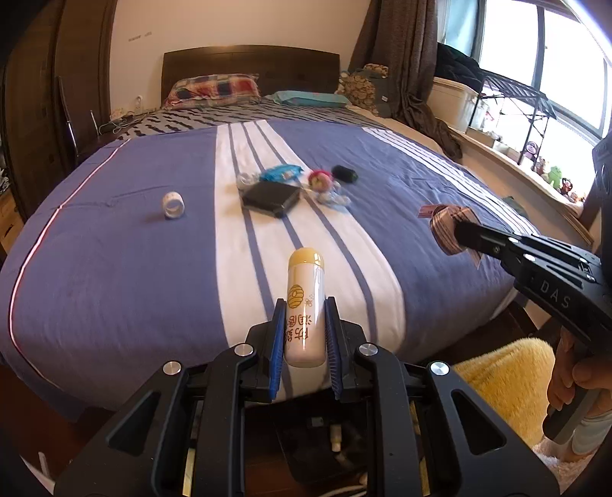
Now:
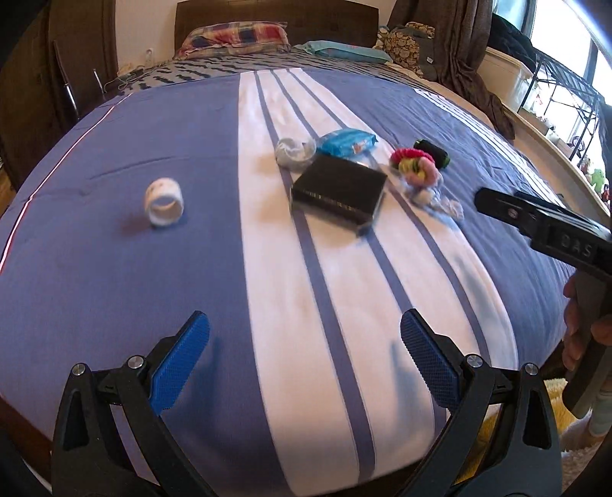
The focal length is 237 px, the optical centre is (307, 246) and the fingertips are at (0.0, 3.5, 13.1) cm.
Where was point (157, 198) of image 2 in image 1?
[171, 202]
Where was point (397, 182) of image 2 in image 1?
[311, 192]
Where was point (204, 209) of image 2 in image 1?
[195, 210]
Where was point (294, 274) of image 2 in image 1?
[240, 235]
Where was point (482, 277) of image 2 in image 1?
[361, 236]
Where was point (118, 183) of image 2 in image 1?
[134, 200]
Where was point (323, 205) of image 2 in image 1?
[257, 204]
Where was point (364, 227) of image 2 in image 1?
[278, 212]
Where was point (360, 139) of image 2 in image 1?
[287, 170]
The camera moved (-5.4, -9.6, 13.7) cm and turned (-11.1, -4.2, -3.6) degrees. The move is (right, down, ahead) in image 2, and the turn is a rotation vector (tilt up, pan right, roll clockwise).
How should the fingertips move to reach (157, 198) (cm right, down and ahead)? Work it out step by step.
Same point in image 1: (171, 202)
Lens distortion: too large to triangulate
Depth ≈ 15.4 cm
Right of the camera ≈ -11.6 cm
Down from the camera ≈ -3.7 cm
Offset = (right, down, depth) - fingertips = (-11.6, -3.7, 15.4) - (0.0, 3.5, 13.1) = (-11.6, -7.2, 2.3) cm
Between the fingers? no
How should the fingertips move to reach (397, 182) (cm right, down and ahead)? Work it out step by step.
Same point in image 1: (311, 192)
Lens distortion: too large to triangulate
Depth ≈ 23.8 cm
Right of the camera ≈ 9.9 cm
Down from the camera ≈ -7.0 cm
Offset = (right, down, depth) - fingertips = (9.9, -7.0, 23.8) - (0.0, 3.5, 13.1) = (9.9, -10.5, 10.7) cm
Between the fingers? no
